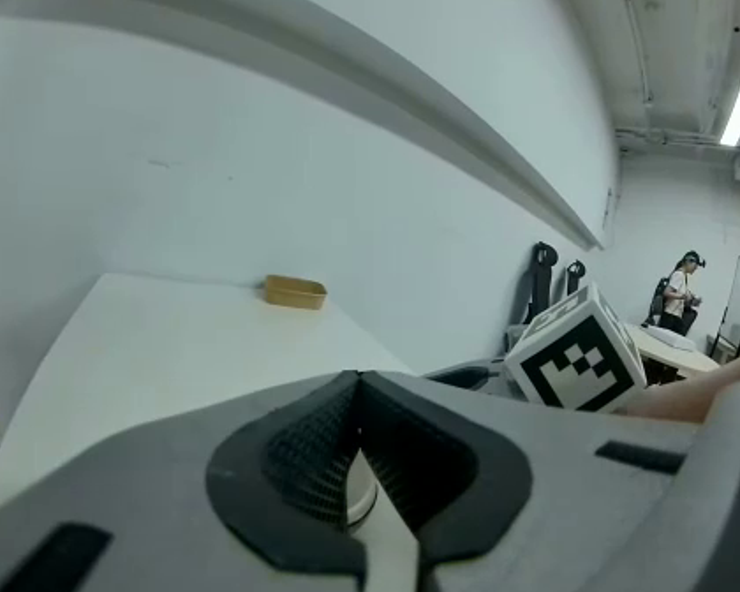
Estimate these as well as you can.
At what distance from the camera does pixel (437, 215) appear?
41.1 inches
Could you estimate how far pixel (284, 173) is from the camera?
25.4 inches
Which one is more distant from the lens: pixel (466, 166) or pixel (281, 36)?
pixel (466, 166)
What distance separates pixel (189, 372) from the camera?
13.7 inches
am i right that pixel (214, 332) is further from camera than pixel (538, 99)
nope
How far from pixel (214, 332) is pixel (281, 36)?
29.8 inches
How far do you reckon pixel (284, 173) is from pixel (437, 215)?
25.7 inches
